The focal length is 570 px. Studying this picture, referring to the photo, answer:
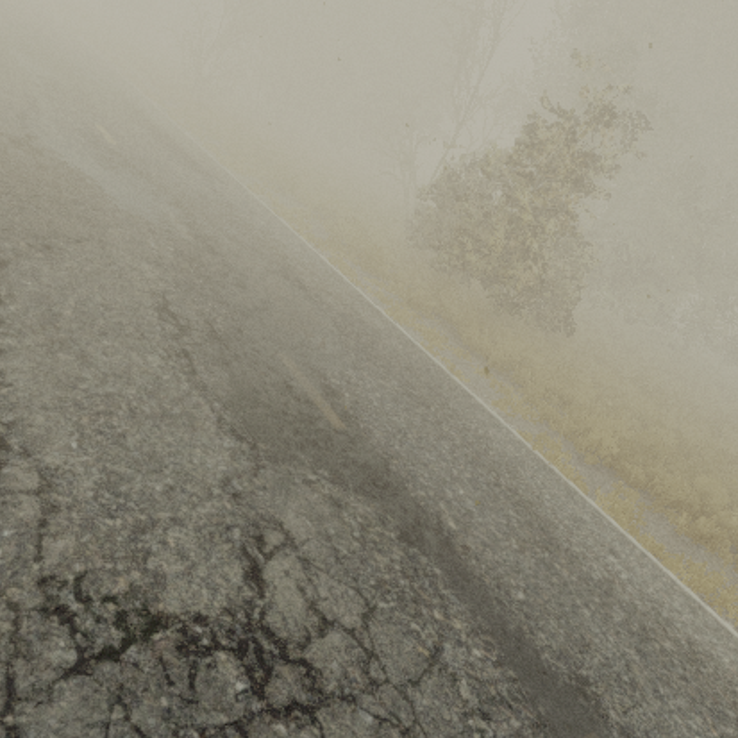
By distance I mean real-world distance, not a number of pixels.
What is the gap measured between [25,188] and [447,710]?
846 cm

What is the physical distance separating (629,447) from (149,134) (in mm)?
13875

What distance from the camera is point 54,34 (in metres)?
25.2

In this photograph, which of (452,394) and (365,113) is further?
(365,113)

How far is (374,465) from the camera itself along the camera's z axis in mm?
5627

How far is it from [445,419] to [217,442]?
3596 mm

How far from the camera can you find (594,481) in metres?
8.71

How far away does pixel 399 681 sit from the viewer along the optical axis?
343cm

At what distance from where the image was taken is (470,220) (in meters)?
13.1

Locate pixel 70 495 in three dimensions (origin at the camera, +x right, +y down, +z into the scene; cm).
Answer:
(-194, 85, 376)

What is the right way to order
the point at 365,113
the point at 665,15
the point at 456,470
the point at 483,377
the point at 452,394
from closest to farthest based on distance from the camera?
1. the point at 456,470
2. the point at 452,394
3. the point at 483,377
4. the point at 665,15
5. the point at 365,113

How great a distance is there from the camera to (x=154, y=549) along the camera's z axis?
363 centimetres

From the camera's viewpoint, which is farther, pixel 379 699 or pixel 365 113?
pixel 365 113

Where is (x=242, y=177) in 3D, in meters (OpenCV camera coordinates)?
(-3.75, -5.61, 17.79)

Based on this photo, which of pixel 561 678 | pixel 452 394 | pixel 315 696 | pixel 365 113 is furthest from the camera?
pixel 365 113

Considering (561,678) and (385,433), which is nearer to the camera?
(561,678)

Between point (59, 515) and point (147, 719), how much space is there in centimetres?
146

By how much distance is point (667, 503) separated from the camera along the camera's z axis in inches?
343

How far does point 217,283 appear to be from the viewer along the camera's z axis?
818cm

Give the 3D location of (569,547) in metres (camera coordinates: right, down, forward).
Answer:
(2.17, 1.95, 5.96)

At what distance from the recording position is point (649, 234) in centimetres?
2500

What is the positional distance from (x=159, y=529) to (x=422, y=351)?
687 centimetres
